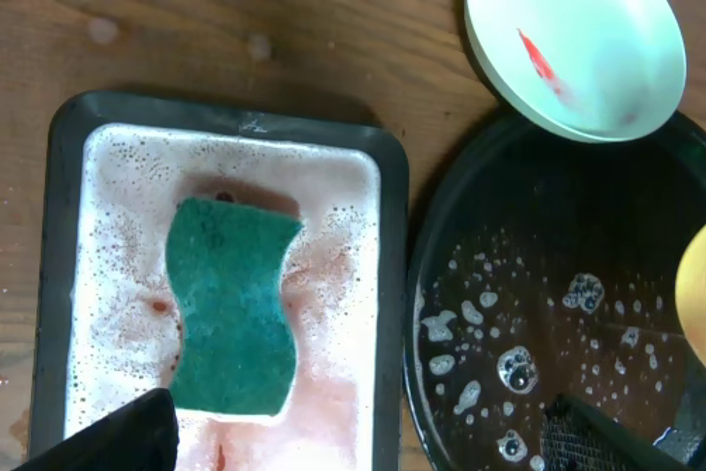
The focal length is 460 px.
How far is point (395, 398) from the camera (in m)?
0.296
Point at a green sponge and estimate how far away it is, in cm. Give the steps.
Pixel: (231, 238)
Edge pixels: (227, 414), (234, 204)
Size in pixels = sqrt((234 - 227)^2 + (414 - 204)^2) = 210 px
True size ≈ 11.4 cm
Distance = focal length * true size / size in pixels = 460 * 11.4 / 210 = 25.0 cm
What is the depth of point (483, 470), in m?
0.322
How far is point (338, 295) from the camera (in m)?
0.288
